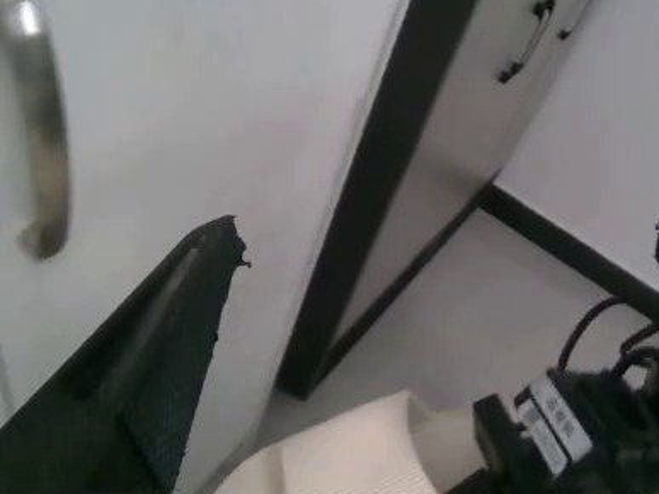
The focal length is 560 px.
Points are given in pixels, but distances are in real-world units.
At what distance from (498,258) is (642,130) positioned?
1.536ft

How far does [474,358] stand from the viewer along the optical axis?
112.7 centimetres

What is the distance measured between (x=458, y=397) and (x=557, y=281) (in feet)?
1.765

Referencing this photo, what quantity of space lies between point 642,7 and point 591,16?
110mm

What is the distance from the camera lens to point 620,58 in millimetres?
1200

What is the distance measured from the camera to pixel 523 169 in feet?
4.773

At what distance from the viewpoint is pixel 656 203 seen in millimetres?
1299

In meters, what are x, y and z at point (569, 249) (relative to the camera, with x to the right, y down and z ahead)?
(0.669, 0.006, 1.465)

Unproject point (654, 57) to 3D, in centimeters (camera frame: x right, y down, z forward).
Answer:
(73.5, -43.4, 115.9)

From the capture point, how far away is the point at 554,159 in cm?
139.5

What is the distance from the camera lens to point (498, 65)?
0.751 metres

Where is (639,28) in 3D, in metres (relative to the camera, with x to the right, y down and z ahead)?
(0.693, -0.495, 1.151)

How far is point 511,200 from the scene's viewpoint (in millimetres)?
1484

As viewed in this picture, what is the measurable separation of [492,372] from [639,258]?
1.975 ft

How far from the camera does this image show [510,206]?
1.479 metres

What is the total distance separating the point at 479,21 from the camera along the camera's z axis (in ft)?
1.860
